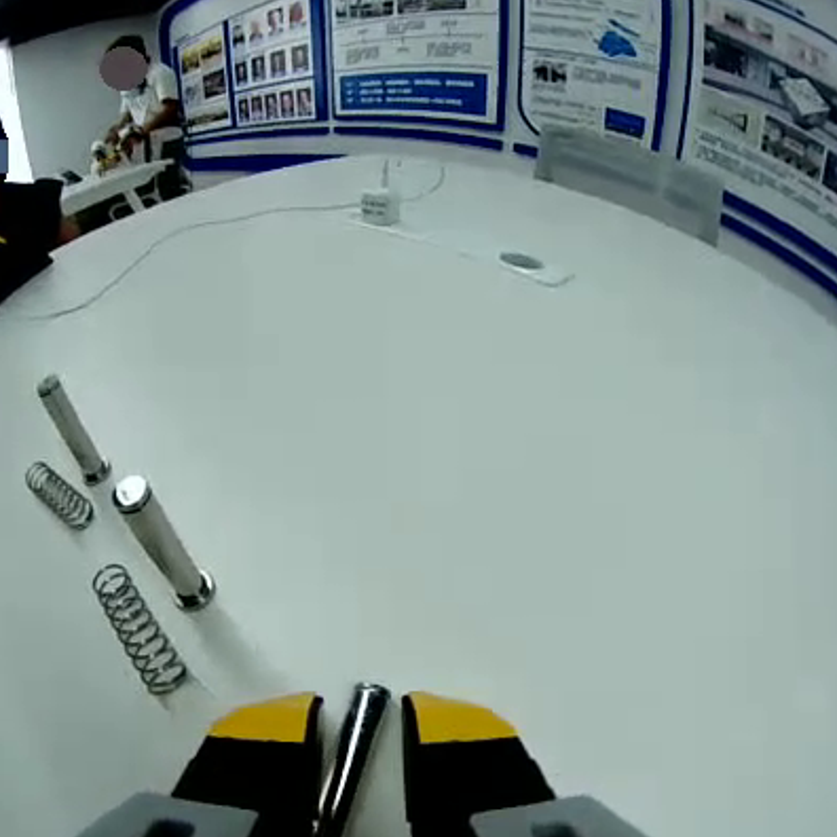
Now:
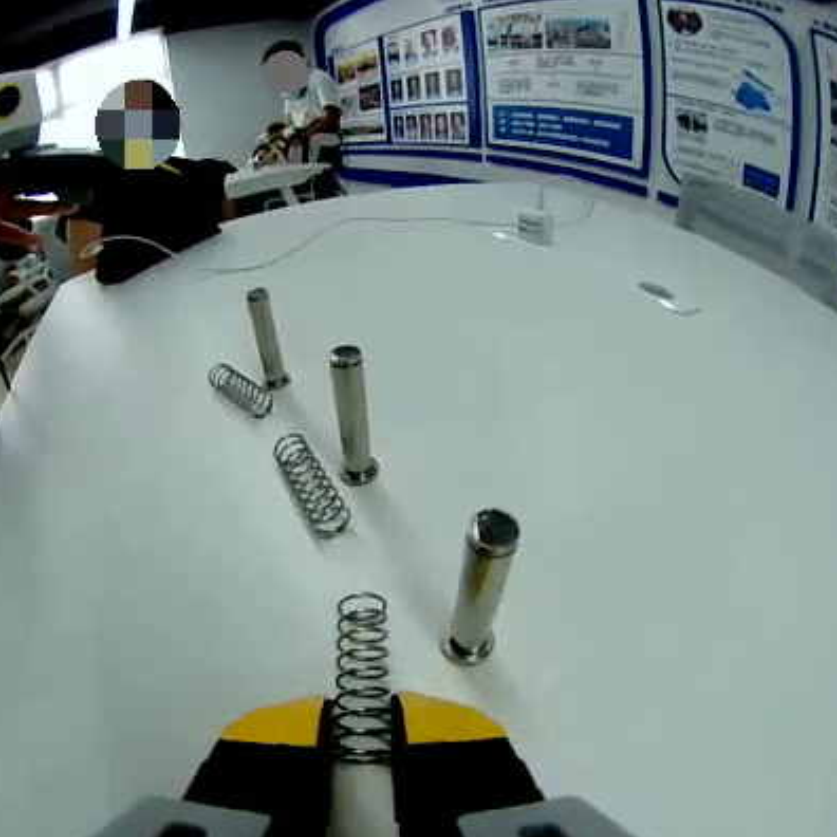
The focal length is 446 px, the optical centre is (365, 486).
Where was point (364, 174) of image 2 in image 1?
[211, 162]
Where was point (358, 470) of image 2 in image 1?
[191, 593]
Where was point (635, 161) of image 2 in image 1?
[489, 116]
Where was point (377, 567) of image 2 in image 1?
hidden
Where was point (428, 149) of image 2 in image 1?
[274, 128]
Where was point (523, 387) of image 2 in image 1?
[373, 430]
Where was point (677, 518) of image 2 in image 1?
[573, 574]
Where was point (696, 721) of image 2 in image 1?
[616, 808]
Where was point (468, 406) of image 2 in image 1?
[310, 471]
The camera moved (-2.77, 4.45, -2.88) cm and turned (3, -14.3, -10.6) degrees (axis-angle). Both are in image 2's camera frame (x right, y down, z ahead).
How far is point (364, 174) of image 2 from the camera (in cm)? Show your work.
Match in image 1: (211, 162)
Lens distortion: too large to triangulate
Estimated depth ≈ 358.6 cm
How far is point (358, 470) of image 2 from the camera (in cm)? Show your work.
Match in image 1: (191, 593)
Lens distortion: too large to triangulate
Estimated depth ≈ 18.5 cm
